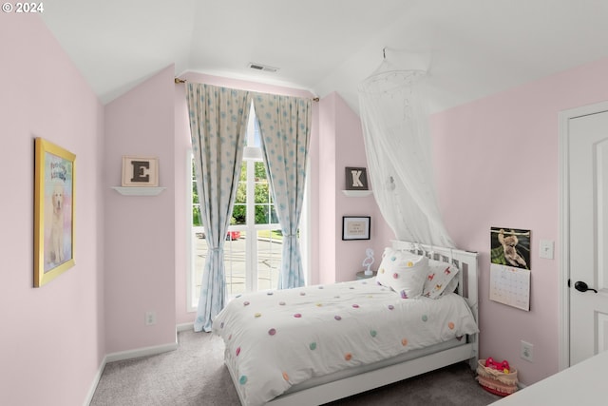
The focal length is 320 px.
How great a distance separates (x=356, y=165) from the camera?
418 cm

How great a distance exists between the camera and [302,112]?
165 inches

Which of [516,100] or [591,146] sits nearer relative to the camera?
[591,146]

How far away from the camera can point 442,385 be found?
2.58 metres

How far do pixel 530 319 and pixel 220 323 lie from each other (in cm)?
248

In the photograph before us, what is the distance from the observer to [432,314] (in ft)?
8.53

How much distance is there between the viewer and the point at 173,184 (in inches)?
126

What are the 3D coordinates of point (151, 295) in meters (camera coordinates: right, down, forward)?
(-1.50, 0.90, 3.14)

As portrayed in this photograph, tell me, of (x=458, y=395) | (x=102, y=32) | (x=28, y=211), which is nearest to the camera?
(x=28, y=211)

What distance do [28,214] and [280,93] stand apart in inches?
129

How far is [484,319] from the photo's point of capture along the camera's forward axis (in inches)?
111

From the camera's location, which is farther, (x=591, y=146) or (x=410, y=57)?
(x=410, y=57)

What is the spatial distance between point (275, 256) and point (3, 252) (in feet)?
10.5

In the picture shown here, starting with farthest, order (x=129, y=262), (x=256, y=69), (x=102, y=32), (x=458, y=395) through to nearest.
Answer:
1. (x=256, y=69)
2. (x=129, y=262)
3. (x=458, y=395)
4. (x=102, y=32)

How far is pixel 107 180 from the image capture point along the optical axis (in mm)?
2990

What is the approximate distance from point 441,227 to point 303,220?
195cm

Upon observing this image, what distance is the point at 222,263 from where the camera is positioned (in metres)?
3.71

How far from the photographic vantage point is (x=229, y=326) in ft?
8.28

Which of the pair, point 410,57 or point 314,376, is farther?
point 410,57

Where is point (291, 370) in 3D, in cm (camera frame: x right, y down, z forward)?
(-8, 106, 202)

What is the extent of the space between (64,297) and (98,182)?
1213 millimetres

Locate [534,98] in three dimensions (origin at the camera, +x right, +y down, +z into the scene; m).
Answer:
(1.77, -0.80, 2.46)

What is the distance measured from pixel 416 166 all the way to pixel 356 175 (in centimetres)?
142
